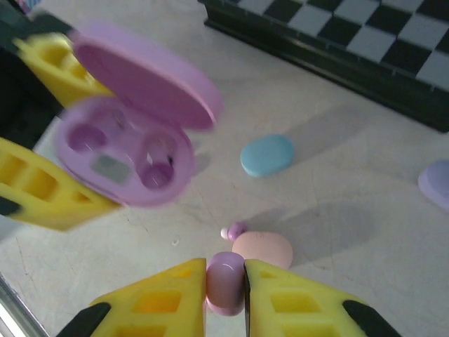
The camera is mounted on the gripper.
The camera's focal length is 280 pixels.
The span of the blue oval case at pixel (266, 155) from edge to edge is 4 cm.
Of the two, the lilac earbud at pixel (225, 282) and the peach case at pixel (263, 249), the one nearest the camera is the lilac earbud.
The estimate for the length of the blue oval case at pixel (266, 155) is 6 cm.
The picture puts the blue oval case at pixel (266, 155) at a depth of 30 cm.
